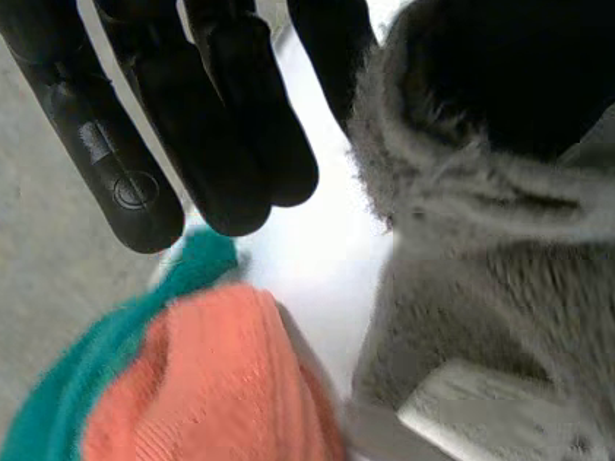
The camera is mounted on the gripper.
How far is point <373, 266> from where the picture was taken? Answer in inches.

Close to 10.1 inches.

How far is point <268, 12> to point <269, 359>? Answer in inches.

That's roughly 19.5 inches.

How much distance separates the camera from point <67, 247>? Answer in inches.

It's roughly 21.8 inches from the lens.

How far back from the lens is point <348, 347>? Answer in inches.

Estimated at 9.5 inches.

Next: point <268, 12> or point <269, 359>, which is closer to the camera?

That would be point <269, 359>.

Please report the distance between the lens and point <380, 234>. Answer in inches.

Roughly 10.4 inches.

